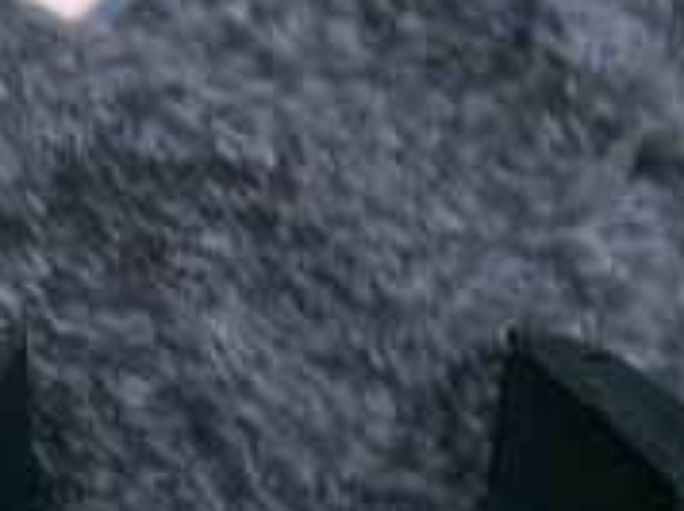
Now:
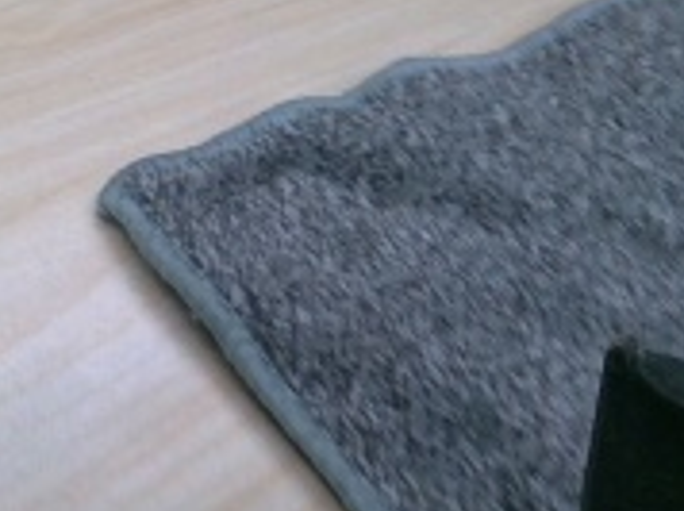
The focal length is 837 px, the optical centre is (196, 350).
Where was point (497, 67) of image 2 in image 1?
out of view
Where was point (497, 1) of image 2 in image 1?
out of view
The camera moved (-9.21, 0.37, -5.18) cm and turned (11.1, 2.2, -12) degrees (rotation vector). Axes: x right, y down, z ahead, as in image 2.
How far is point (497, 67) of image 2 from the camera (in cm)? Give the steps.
Match in image 1: out of view, so can't triangulate
Estimated depth ≈ 21.7 cm
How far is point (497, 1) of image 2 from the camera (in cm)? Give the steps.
Match in image 1: out of view, so can't triangulate
Estimated depth ≈ 23.3 cm
